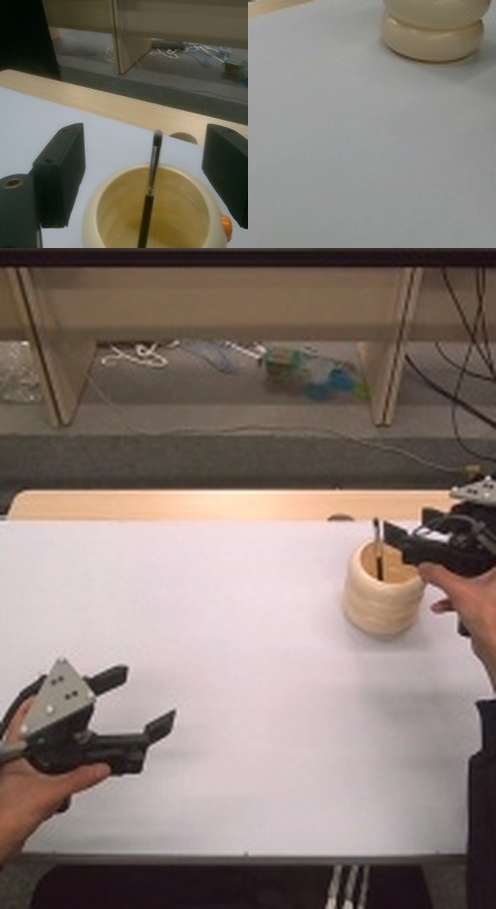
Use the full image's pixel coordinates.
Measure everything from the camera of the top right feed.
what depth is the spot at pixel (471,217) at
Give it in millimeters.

It's roughly 249 mm from the lens.

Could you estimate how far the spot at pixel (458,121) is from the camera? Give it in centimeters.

I'd say 33.2 cm.

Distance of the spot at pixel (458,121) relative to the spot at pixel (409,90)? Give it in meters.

That's roughly 0.056 m.

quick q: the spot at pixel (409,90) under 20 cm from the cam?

Nope

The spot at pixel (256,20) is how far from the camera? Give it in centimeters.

47.6 cm from the camera.

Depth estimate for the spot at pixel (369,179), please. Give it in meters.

It's about 0.271 m away.

